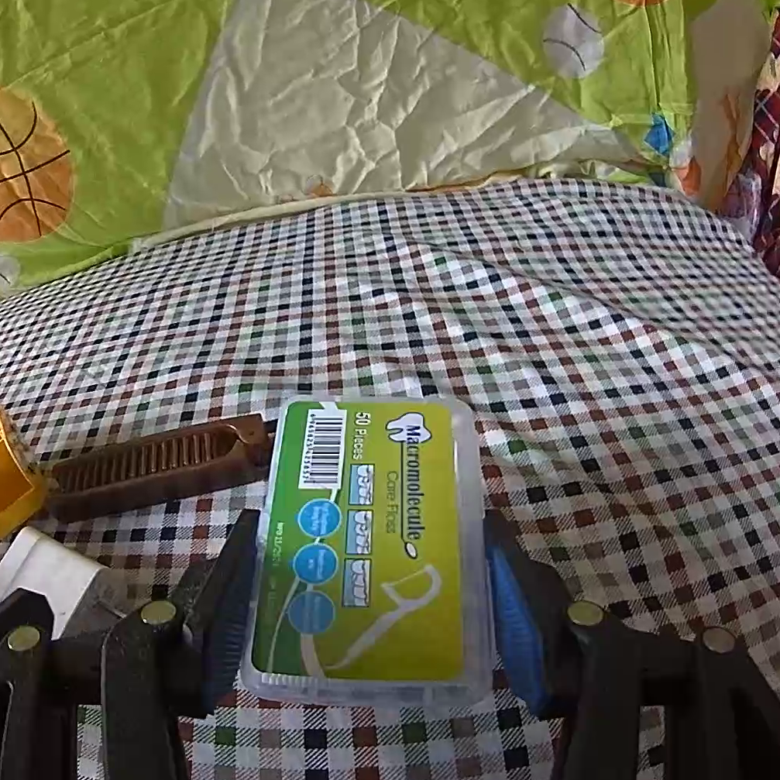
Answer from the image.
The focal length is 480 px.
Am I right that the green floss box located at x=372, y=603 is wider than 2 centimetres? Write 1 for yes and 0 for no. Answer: 1
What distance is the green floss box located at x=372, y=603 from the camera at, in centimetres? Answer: 9.2
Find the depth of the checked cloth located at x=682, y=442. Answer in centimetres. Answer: 16.8
